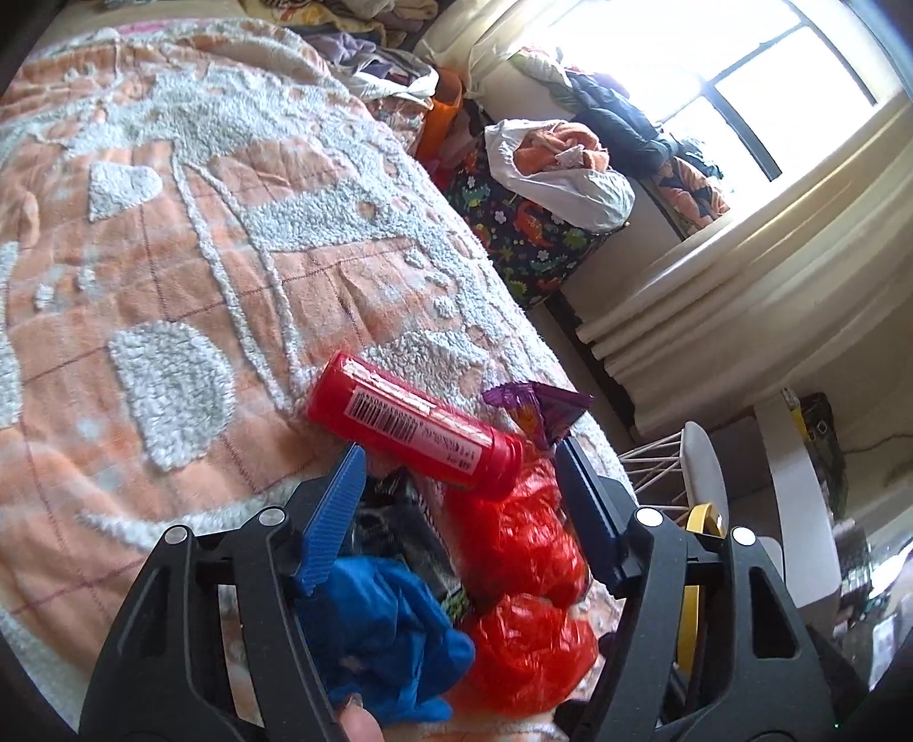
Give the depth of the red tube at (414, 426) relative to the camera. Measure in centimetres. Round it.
13
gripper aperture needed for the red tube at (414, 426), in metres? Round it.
0.03
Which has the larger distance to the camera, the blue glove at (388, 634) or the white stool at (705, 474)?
white stool
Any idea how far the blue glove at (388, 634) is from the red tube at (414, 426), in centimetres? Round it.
8
